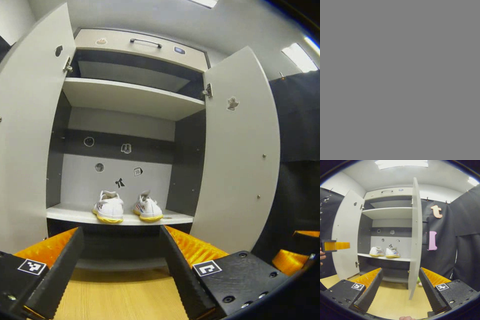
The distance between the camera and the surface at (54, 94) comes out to 297 mm.
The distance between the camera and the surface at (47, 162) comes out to 323 mm.
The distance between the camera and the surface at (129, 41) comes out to 380 mm.
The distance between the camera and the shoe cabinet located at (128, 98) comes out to 496 mm.
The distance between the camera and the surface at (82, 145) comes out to 584 mm.
